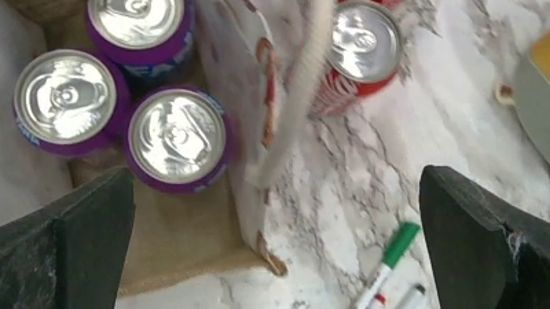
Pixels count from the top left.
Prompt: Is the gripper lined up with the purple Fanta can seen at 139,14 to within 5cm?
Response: no

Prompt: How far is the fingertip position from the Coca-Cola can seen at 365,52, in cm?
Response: approx. 20.5cm

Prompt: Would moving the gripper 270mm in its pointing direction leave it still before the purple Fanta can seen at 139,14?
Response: no

